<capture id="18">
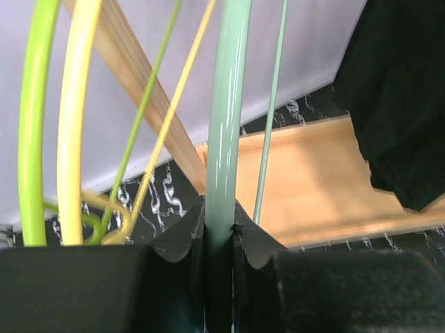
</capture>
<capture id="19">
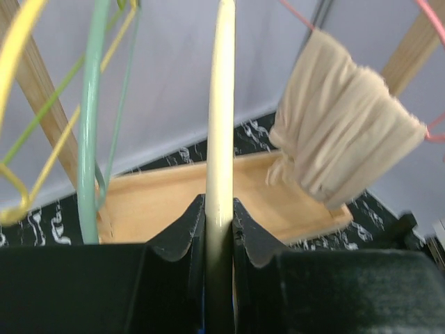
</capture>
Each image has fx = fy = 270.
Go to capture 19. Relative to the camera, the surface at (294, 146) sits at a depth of 21.6 inches.
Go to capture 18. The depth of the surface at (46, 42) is 4.9 inches.
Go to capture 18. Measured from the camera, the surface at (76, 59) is 4.4 inches away.
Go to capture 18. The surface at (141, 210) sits 23.7 inches from the camera.
